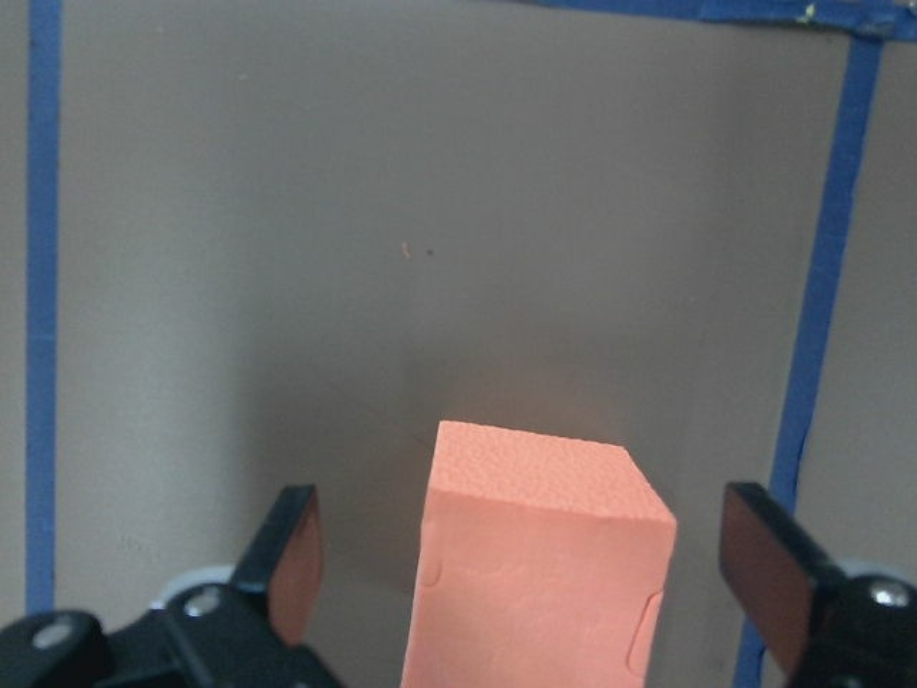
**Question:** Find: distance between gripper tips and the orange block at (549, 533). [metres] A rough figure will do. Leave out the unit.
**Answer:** 0.01

